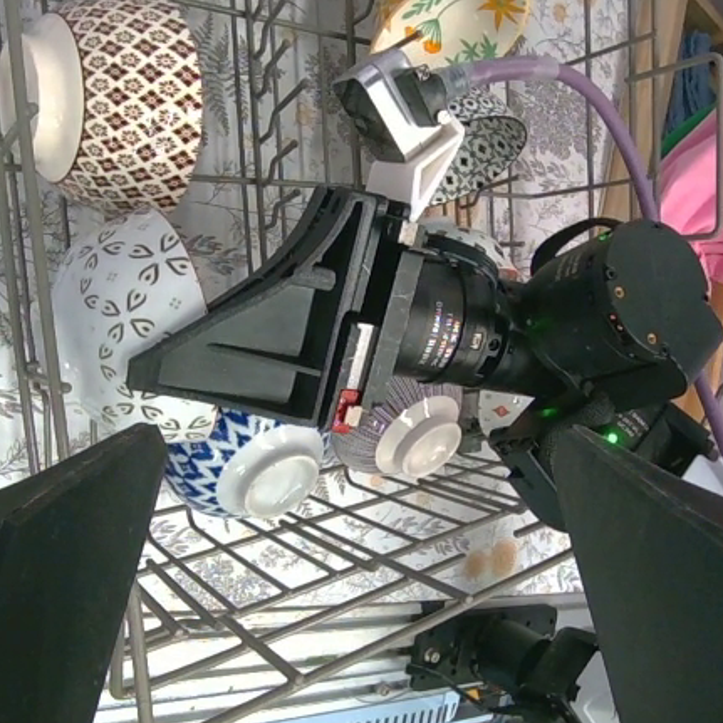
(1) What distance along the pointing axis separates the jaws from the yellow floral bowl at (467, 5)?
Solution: 43.4cm
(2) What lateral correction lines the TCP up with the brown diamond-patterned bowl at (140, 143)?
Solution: left: 10.0cm
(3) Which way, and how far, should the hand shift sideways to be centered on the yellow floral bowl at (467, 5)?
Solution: right: 7.9cm
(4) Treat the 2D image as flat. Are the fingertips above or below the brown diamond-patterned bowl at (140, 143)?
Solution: below
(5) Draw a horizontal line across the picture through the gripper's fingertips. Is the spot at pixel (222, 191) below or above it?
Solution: above
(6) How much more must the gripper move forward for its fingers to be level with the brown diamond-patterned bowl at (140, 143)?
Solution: 18.7cm
